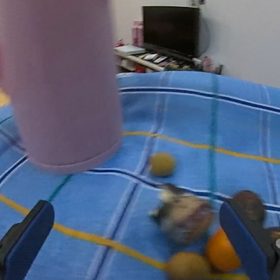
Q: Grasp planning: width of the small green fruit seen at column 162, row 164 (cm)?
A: Roughly 2.9cm.
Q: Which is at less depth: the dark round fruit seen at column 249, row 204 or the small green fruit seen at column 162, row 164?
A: The nearer one is the dark round fruit.
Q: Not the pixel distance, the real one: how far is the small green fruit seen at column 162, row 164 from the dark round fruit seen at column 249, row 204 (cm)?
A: I get 9.6cm.
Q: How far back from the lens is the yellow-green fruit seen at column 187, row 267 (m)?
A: Estimated at 0.115m.
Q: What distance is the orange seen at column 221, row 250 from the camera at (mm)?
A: Estimated at 117mm.
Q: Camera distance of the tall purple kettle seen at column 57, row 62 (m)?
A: Approximately 0.150m.
